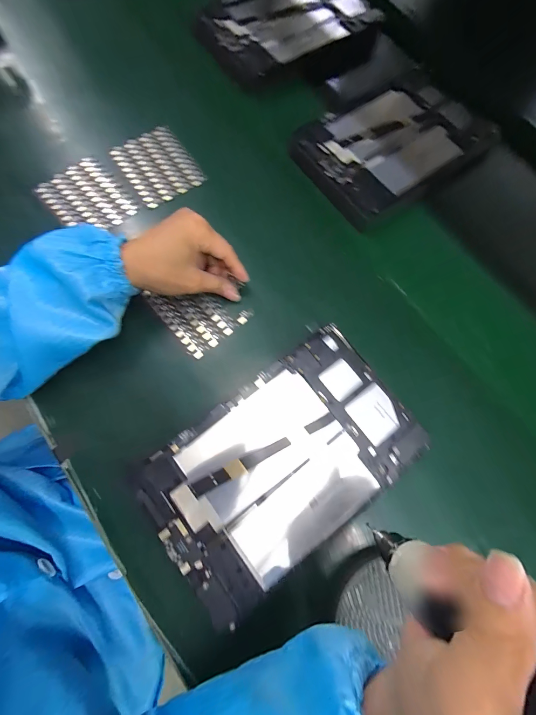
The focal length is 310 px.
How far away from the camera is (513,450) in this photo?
338mm

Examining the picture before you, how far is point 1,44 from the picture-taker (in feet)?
1.40

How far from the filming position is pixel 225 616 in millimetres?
249

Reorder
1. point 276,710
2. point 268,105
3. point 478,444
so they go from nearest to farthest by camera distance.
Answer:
point 276,710, point 478,444, point 268,105

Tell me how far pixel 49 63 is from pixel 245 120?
29.5 centimetres

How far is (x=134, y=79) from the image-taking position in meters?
0.46

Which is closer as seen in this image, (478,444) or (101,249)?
(101,249)

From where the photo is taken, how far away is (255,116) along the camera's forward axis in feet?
1.46

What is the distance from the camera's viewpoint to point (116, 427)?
1.016 feet

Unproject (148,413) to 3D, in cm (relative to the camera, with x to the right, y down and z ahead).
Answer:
(-12.1, 5.7, 31.5)

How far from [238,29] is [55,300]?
442mm

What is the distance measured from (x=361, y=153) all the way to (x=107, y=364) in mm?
387

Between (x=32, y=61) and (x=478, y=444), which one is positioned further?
(x=32, y=61)

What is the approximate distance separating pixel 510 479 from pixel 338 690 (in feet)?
0.93

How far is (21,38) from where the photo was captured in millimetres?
446

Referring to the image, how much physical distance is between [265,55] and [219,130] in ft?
0.34

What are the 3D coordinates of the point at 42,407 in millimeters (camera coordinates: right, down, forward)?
(-223, 49, 307)

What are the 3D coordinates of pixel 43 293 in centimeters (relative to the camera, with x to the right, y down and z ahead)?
(-18.6, -5.3, 25.7)

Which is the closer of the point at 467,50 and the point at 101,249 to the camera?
the point at 101,249

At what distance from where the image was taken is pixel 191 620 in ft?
0.87

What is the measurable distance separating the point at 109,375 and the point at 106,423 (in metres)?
0.05

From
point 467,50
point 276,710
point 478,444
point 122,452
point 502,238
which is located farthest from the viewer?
point 467,50

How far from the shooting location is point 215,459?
0.914 feet
